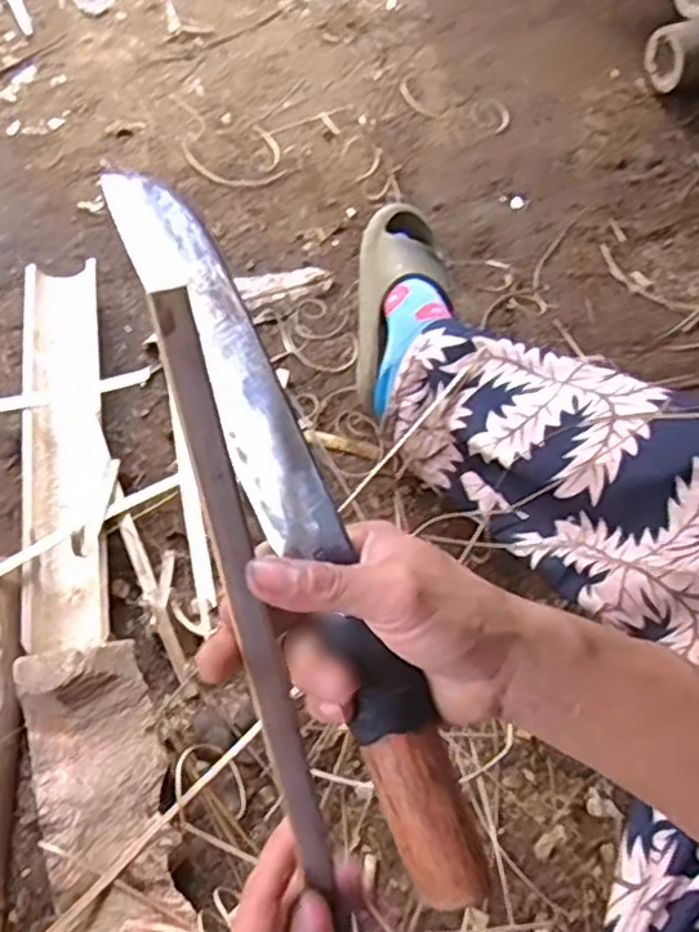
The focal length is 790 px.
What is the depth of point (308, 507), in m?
0.33
